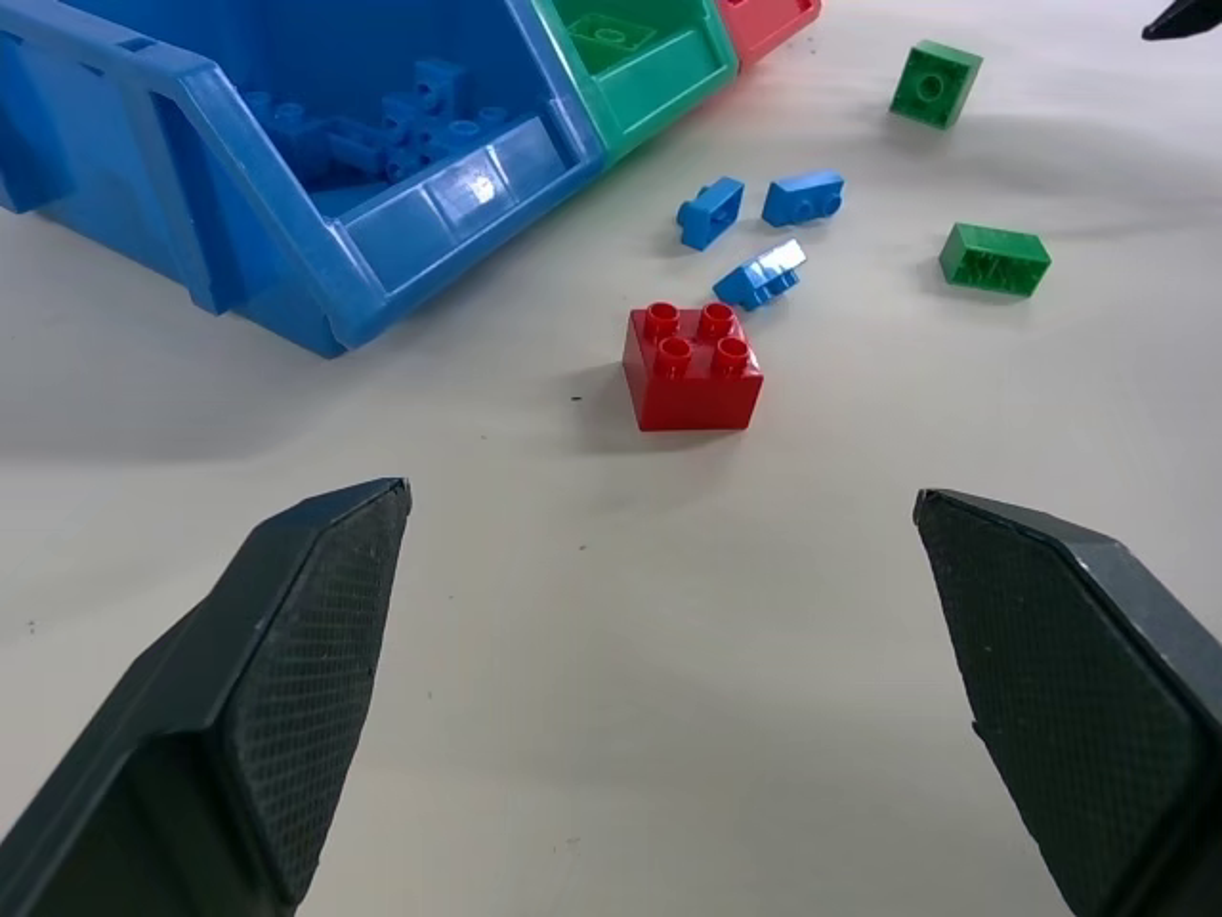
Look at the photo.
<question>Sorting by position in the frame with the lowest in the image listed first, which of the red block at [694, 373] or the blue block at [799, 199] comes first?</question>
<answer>the red block</answer>
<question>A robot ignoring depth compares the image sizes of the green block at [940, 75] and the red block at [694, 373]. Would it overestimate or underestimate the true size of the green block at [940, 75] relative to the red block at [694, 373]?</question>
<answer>underestimate</answer>
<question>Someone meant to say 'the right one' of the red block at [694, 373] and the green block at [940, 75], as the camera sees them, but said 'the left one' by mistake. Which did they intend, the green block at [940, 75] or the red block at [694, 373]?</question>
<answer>the green block</answer>
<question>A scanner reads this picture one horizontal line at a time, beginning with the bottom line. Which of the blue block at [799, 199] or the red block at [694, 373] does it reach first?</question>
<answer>the red block</answer>
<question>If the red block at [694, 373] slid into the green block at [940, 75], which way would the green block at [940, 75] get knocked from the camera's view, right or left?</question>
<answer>right</answer>
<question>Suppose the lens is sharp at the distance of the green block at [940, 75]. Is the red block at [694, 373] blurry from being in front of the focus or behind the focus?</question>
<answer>in front of the focus</answer>
